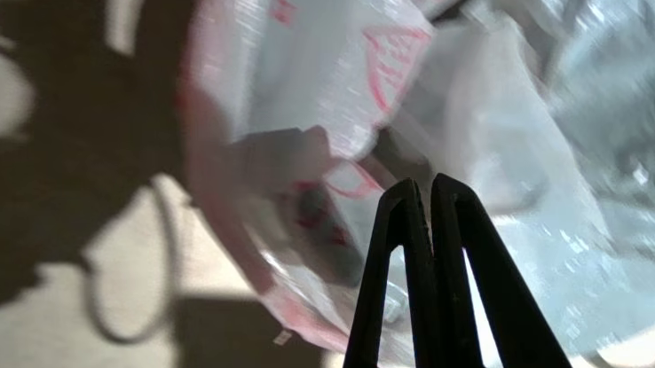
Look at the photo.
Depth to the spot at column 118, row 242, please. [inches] 19.5 in
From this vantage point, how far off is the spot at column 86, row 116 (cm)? 47.3 cm
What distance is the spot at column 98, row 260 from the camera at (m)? 0.494 m
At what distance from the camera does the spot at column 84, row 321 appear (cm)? 49.8 cm
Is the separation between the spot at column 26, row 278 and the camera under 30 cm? No
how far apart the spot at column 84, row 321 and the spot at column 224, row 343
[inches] 4.7 in
